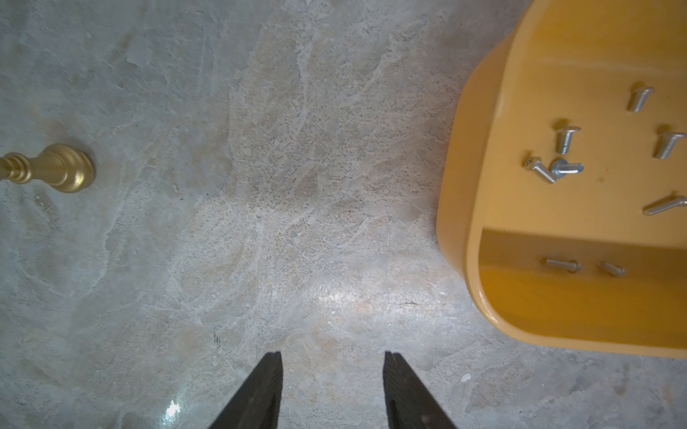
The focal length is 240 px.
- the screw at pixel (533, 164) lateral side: right
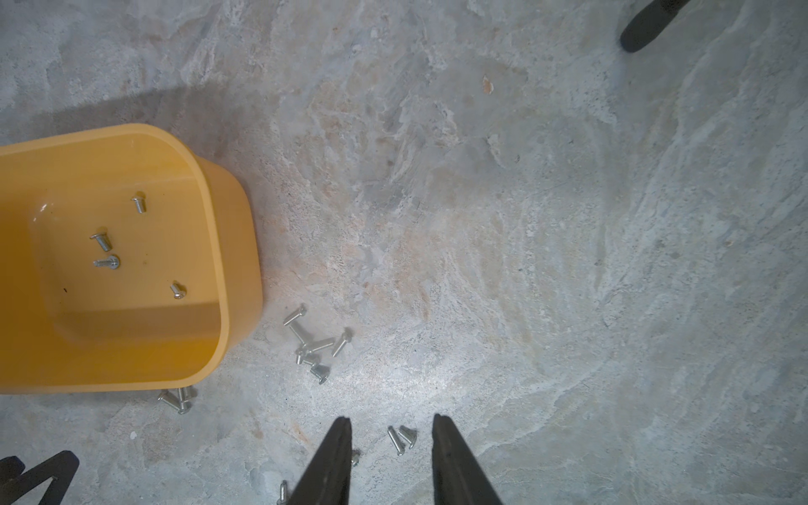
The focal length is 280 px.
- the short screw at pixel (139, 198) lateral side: left
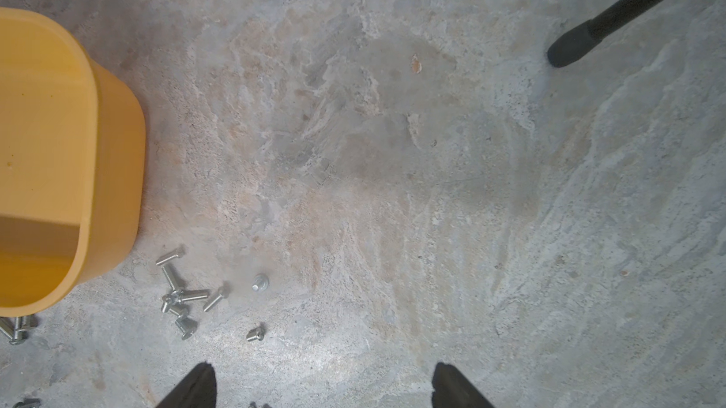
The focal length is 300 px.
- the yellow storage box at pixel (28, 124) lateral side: left
